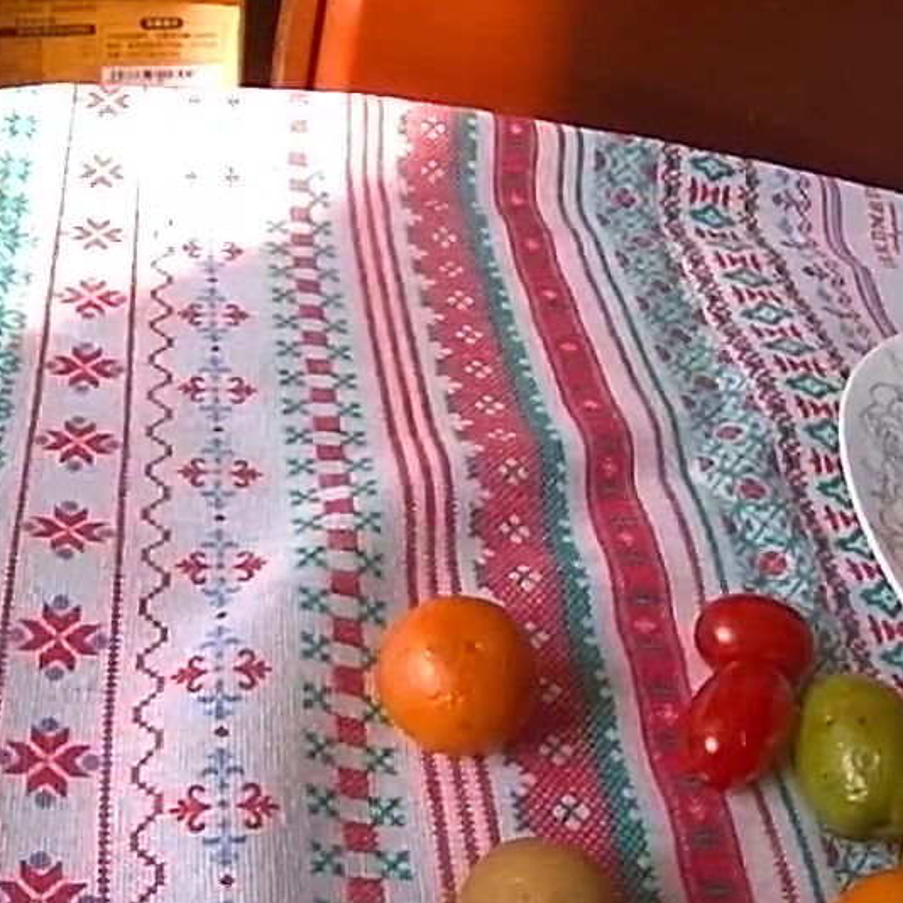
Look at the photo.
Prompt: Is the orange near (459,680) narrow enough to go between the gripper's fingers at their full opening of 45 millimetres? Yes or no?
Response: Yes

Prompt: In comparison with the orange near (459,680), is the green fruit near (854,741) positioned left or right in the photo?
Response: Right

